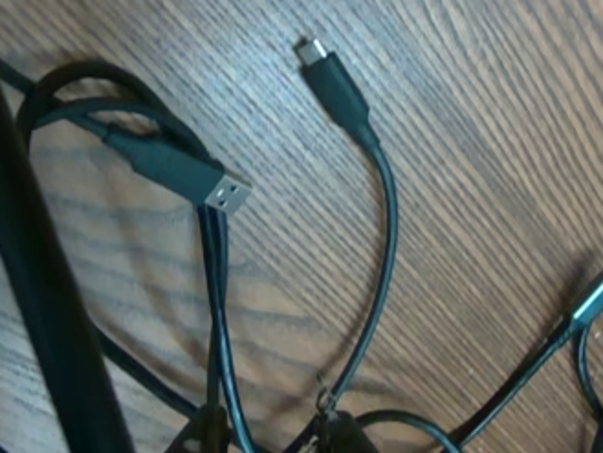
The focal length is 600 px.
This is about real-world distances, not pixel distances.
line length pixel (451, 384) to pixel (235, 48):
161 millimeters
measured depth of pixel (479, 329):
246 millimeters
which nearer pixel (591, 125) vs pixel (235, 48):
pixel (235, 48)
pixel (431, 305) vs pixel (422, 39) nearer:
pixel (422, 39)
pixel (451, 384) camera range:
251 millimeters
lens-to-pixel (123, 204) distance:
191 millimeters
